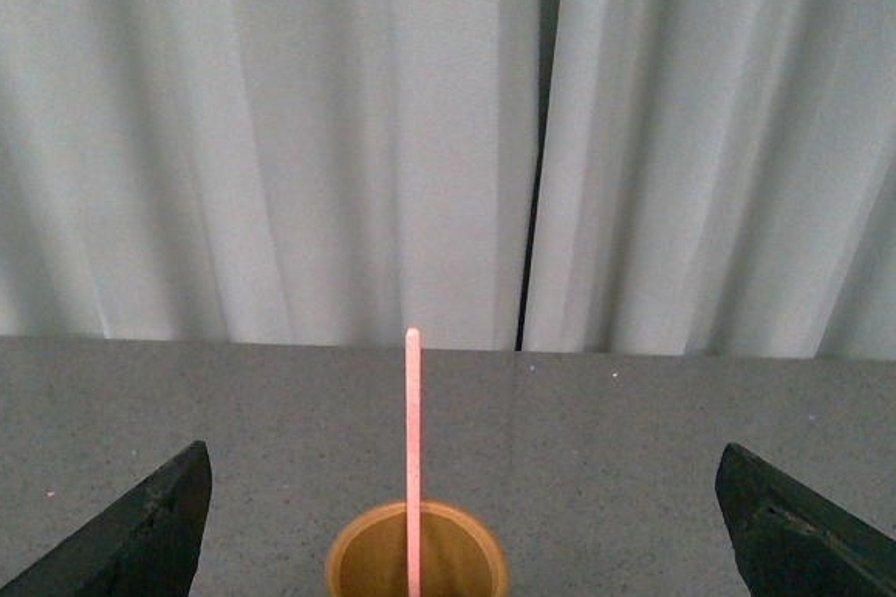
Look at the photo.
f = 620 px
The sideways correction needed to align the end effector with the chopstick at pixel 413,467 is 0.3 centimeters to the left.
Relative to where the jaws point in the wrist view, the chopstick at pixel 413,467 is 13.2 centimeters down.
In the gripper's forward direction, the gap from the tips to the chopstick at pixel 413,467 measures 13.7 centimeters.
